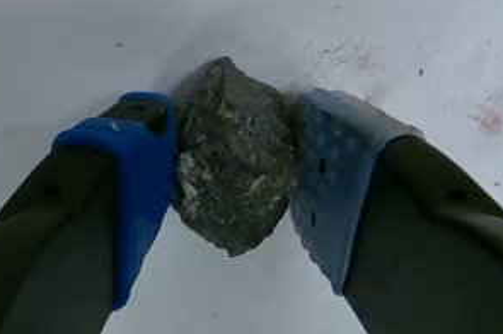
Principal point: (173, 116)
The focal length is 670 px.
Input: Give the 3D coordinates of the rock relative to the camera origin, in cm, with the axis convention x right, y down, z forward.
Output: (1.2, 0.5, 12.3)
